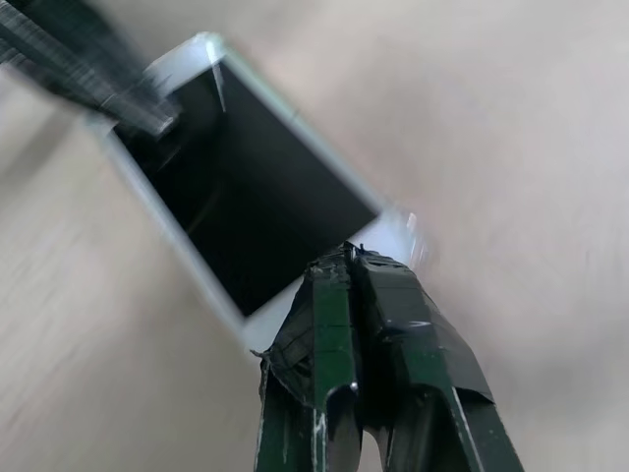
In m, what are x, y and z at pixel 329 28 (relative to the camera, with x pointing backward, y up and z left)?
(-0.147, 0.080, -0.008)

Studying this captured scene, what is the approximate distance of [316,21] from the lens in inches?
5.89

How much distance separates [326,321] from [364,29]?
123 mm

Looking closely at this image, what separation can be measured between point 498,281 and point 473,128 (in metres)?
0.05

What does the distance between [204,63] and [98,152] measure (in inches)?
2.13

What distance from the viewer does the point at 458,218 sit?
0.371ft

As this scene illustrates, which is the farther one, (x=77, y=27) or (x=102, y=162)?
(x=102, y=162)

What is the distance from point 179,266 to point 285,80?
0.08m

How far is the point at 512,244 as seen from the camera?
10.8cm

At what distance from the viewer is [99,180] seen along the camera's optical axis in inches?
5.74

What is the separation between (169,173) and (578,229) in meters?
0.13

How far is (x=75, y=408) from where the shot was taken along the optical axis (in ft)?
0.39

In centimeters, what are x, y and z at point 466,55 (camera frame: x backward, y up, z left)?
(-13.0, 6.1, -5.3)

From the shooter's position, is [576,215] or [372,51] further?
[372,51]

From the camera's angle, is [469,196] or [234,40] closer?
[469,196]

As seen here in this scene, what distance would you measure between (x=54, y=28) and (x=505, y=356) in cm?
15.0

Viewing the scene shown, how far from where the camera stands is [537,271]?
104 mm

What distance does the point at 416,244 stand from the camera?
0.370 feet

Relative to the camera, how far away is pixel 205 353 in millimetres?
113

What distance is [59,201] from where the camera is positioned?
148mm

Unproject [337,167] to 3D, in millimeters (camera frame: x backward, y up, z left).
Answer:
(-124, 22, -9)
